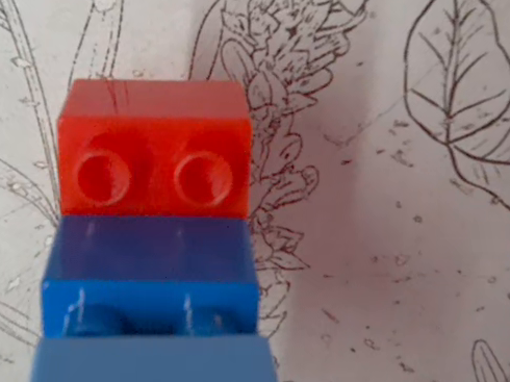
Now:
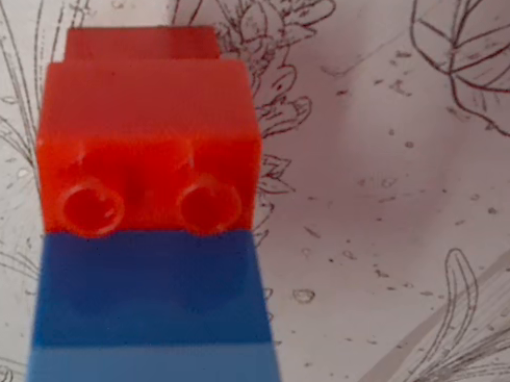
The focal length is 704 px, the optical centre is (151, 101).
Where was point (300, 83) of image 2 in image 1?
[306, 152]
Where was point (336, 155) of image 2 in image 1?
[347, 229]
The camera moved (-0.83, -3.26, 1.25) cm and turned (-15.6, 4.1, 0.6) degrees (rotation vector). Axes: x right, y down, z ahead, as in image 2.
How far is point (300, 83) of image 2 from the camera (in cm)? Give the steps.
Same point in image 1: (306, 152)
Lens distortion: small
Corrected for the turn = (306, 152) rotated by (15.6, -4.1, -0.6) degrees = (255, -43)
Shift in y = -43 - 83 = -126 px
Pixels from centre = -43 - 101 = -144 px
Depth = (focal length * move down - pixels from centre * move ahead) / shift = (704 * (-3.26) - (-144) * 1.25) / (-126) = (-2295.04 - (-180)) / (-126) = -2115.04 / (-126) = 16.8 cm
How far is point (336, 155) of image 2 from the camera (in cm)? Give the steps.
Same point in image 1: (347, 229)
Lens distortion: small, but non-square pixels can throw off triangulation
Depth ~ 17.4 cm
